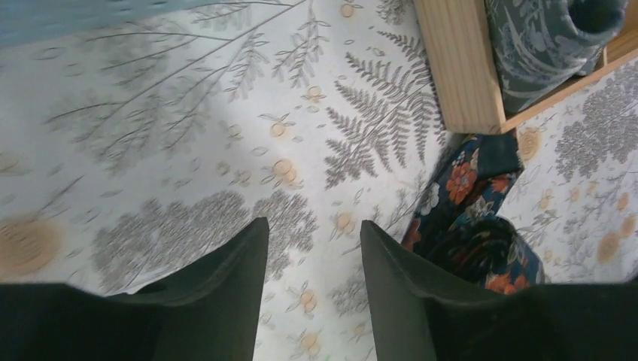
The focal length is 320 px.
Input: Using depth, how far is the spot at pixel (348, 226) from the spot at pixel (298, 347)?
Output: 9.7 cm
Input: Give me the depth of the spot at pixel (596, 144).
Output: 33.1 cm
Input: I need the actual distance from the spot at pixel (453, 235) to the spot at pixel (596, 144), not the on-screen one.
Output: 21.8 cm
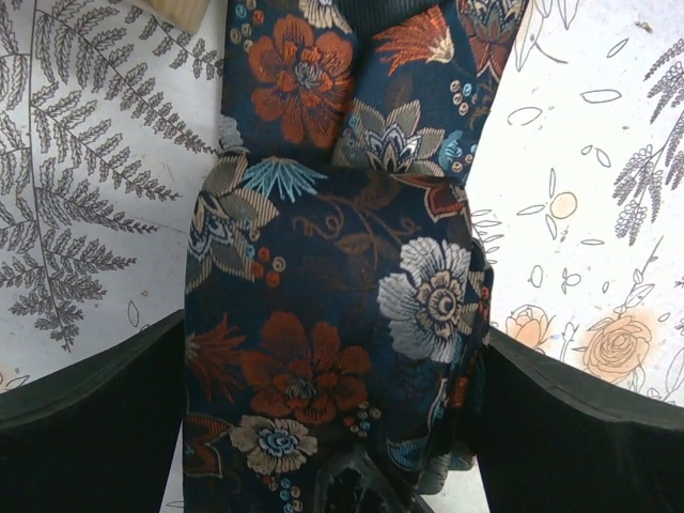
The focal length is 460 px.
Input: Using depth, how far is the spot at pixel (623, 39) from the spot at pixel (385, 420)?
Output: 13.0 cm
Input: Give me the depth of the spot at pixel (385, 420).
Output: 10.7 cm
Input: I need the actual distance from the spot at pixel (344, 441) to the spot at pixel (288, 251), not the on-screen one.
Output: 4.8 cm
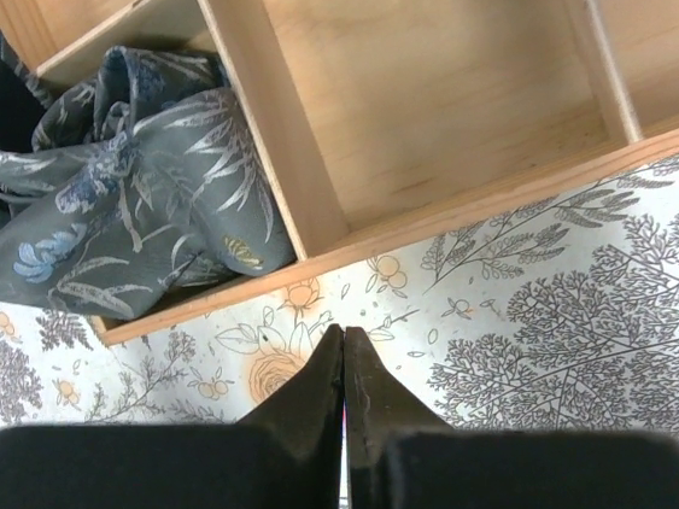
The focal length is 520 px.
Input: Using depth, how far is the spot at pixel (450, 205) from the spot at pixel (63, 169)?
Output: 13.6 cm
Input: Give me the depth of the spot at pixel (33, 121).
Output: 20.7 cm
Input: I need the actual distance from the spot at pixel (33, 121) to the spot at pixel (419, 356), not the on-screen one.
Output: 18.8 cm
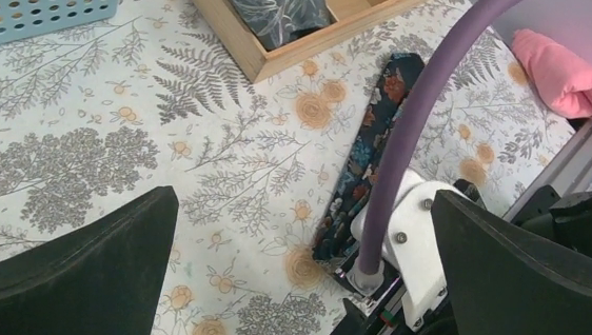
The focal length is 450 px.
Input: Using depth, how far is the spot at pixel (166, 224) from the spot at pixel (539, 159)?
Output: 60.4 cm
Input: Give me the depth of the spot at pixel (166, 224).
Output: 14.2 cm
Input: I need the actual distance from the spot at pixel (13, 294) to the spot at pixel (132, 255), not the on-screen one.
Output: 4.4 cm
